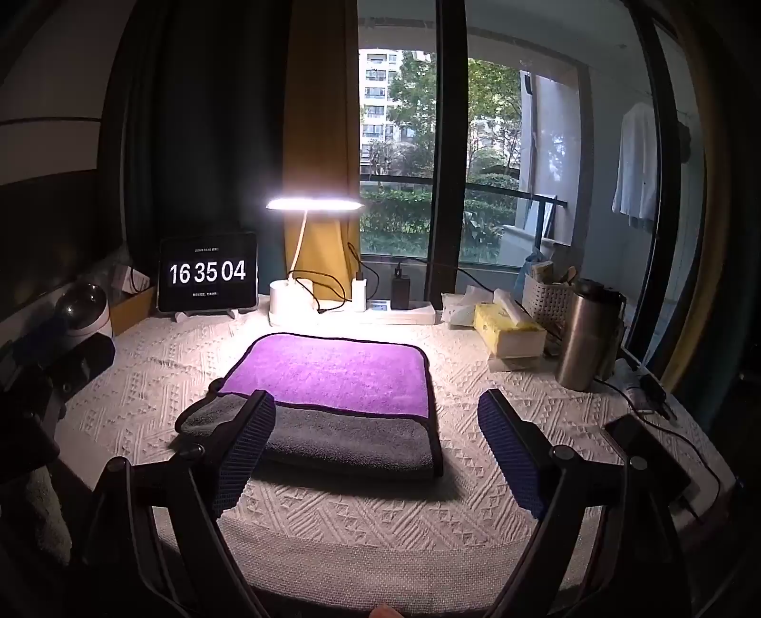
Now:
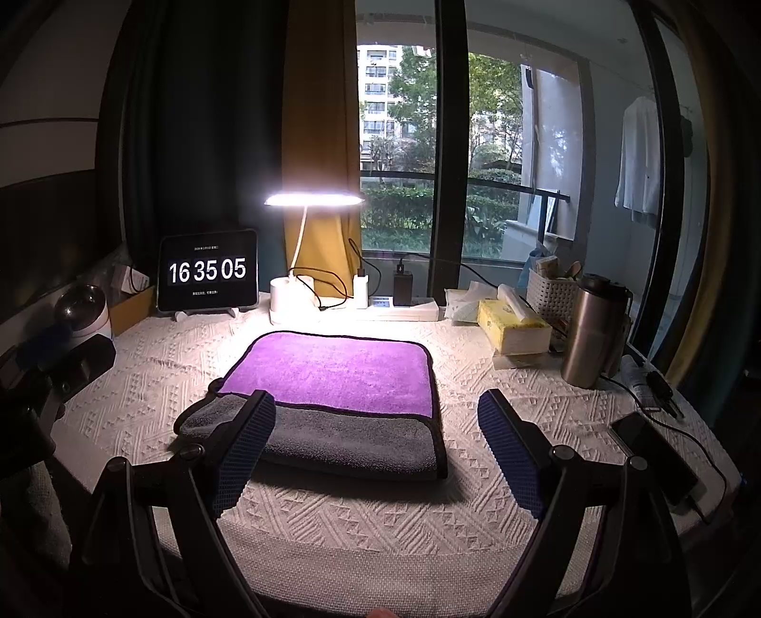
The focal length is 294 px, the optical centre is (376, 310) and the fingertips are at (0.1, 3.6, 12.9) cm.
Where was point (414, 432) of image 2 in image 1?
[411, 432]
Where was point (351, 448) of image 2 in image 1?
[349, 446]
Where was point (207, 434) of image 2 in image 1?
[208, 432]
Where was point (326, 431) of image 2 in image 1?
[325, 431]
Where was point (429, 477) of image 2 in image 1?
[426, 475]
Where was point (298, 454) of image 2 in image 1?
[298, 452]
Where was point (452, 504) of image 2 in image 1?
[447, 502]
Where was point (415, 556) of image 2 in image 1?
[412, 552]
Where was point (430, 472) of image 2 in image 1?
[427, 470]
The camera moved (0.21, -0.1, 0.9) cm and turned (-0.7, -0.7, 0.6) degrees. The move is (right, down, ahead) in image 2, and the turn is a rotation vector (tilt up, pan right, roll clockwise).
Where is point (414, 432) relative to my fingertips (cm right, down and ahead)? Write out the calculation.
Match in image 1: (411, 432)
Lens distortion: small
Without the rotation = (411, 432) rotated by (0.7, 0.7, -0.6) degrees = (416, 428)
Shift in y = 428 - 432 = -4 px, too small to triangulate
Depth by eye ~ 30.1 cm
Right of the camera ~ 4.1 cm
Down from the camera ~ 13.4 cm
Offset = (right, down, depth) - fingertips = (4.1, 13.4, 30.1) - (0.1, 3.6, 12.9) = (4.0, 9.8, 17.2) cm
Is that point where the fingertips would close? no
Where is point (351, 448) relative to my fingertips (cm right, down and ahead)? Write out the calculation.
Match in image 1: (349, 446)
Lens distortion: small
Without the rotation = (349, 446) rotated by (0.7, 0.7, -0.6) degrees = (354, 442)
Shift in y = 442 - 448 = -6 px, too small to triangulate
Depth by eye ~ 26.9 cm
Right of the camera ~ -2.5 cm
Down from the camera ~ 13.7 cm
Offset = (right, down, depth) - fingertips = (-2.5, 13.7, 26.9) - (0.1, 3.6, 12.9) = (-2.6, 10.1, 14.0) cm
Is that point where the fingertips would close? no
